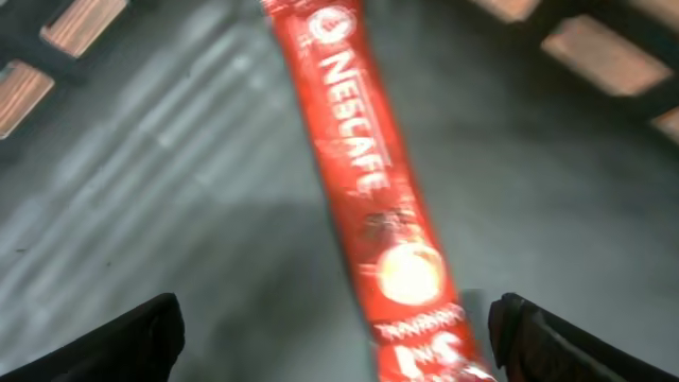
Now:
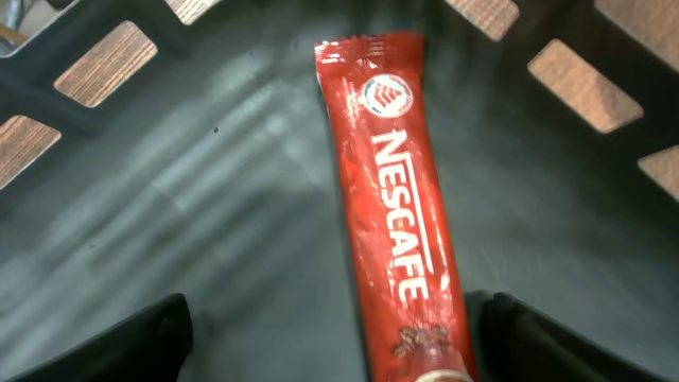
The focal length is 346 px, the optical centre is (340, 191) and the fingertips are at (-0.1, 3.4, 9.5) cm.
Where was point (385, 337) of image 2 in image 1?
[354, 225]
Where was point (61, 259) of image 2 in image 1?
[68, 197]
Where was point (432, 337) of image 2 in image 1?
[396, 218]
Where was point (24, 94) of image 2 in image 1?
[18, 41]
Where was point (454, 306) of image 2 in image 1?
[412, 191]
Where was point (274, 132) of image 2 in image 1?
[240, 69]
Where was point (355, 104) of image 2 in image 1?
[304, 35]
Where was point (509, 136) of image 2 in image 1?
[445, 44]
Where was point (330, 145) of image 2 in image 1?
[288, 74]
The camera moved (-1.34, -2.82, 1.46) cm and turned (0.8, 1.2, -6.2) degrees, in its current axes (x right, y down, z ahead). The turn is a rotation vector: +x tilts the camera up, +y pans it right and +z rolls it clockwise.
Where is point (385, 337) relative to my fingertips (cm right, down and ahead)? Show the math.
Same point in image 1: (354, 225)
Lens distortion: small
Without the rotation = (354, 225) rotated by (-0.8, -1.2, 6.2) degrees = (343, 231)
Shift in y = 231 − 337 = -106 px
Pixels from centre = 231 − 191 = 40 px
Depth = (focal length × move down − pixels from centre × move ahead) ÷ shift = (346 × (-2.82) − 40 × 1.46) ÷ (-106) = (-975.72 − 58.4) ÷ (-106) = -1034.12 ÷ (-106) = 9.8 cm
Right of the camera = (x − centre x) × depth ÷ focal length = (385 − 340) × 9.8 ÷ 346 = 1.3 cm
Down from the camera = (y − centre y) × depth ÷ focal length = (337 − 191) × 9.8 ÷ 346 = 4.1 cm
From the fingertips = (right, down, depth) − fingertips = (1.3, 4.1, 9.8) − (-0.1, 3.4, 9.5) = (1.4, 0.7, 0.3) cm
Between the fingers? yes
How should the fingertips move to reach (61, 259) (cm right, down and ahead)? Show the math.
Same point in image 1: (68, 197)
Lens distortion: small
Without the rotation = (68, 197) rotated by (-0.8, -1.2, 6.2) degrees = (57, 172)
Shift in y = 172 − 259 = -87 px
Pixels from centre = 172 − 191 = -19 px
Depth = (focal length × move down − pixels from centre × move ahead) ÷ shift = (346 × (-2.82) − (-19) × 1.46) ÷ (-87) = (-975.72 − (-27.74)) ÷ (-87) = -947.98 ÷ (-87) = 10.9 cm
Right of the camera = (x − centre x) × depth ÷ focal length = (61 − 340) × 10.9 ÷ 346 = -8.8 cm
Down from the camera = (y − centre y) × depth ÷ focal length = (259 − 191) × 10.9 ÷ 346 = 2.1 cm
From the fingertips = (right, down, depth) − fingertips = (-8.8, 2.1, 10.9) − (-0.1, 3.4, 9.5) = (-8.7, -1.3, 1.4) cm
Between the fingers? no
